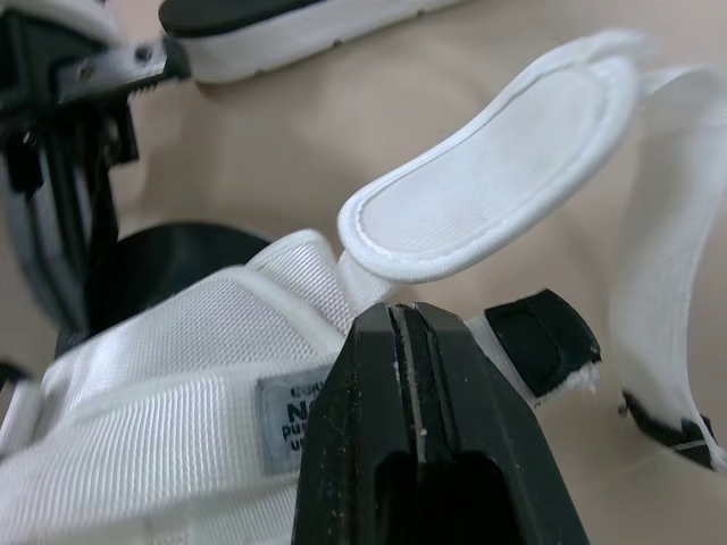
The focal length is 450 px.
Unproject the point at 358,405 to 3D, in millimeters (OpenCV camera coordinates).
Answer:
(-1, 18, 62)

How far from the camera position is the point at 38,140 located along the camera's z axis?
150 millimetres

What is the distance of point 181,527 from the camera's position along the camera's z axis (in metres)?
0.079

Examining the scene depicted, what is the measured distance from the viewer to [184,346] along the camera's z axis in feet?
0.367

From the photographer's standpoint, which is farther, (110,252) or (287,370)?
(110,252)

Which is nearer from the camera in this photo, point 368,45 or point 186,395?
point 186,395

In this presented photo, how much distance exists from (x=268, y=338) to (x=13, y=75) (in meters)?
0.123

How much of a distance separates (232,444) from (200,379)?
0.052 ft

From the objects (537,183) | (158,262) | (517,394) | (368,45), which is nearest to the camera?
(517,394)

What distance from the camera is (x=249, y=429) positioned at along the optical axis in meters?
0.084

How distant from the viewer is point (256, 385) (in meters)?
0.088

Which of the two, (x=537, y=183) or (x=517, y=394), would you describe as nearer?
(x=517, y=394)

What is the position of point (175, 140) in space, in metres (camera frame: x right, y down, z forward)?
(-0.097, -0.069, 0.225)

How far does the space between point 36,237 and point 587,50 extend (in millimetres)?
172

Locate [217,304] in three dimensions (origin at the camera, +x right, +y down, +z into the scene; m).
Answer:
(-0.040, 0.008, 0.121)

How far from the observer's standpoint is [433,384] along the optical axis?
6.5 centimetres

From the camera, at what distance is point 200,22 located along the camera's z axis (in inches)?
8.21

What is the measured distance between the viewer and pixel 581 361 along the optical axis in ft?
0.300

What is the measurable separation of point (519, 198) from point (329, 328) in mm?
53

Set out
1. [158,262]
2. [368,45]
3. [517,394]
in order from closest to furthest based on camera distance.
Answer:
1. [517,394]
2. [158,262]
3. [368,45]

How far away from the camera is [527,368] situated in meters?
0.095

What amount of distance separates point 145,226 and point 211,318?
10.5 centimetres

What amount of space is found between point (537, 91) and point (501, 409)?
74 millimetres
